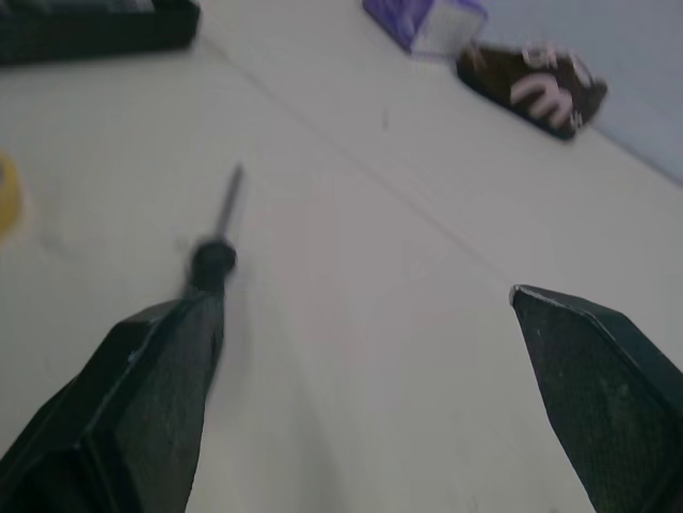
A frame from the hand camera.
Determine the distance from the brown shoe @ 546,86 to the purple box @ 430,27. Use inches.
The real-world distance between the brown shoe @ 546,86 and the purple box @ 430,27 is approximately 5.7 inches.
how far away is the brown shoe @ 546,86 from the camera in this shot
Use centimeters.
The depth of the brown shoe @ 546,86 is 44.6 centimeters.
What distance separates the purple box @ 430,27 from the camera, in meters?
From where the picture was taken, the purple box @ 430,27 is about 0.475 meters away.
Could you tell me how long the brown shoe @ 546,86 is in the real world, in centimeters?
Measured end to end, the brown shoe @ 546,86 is approximately 15.1 centimeters.
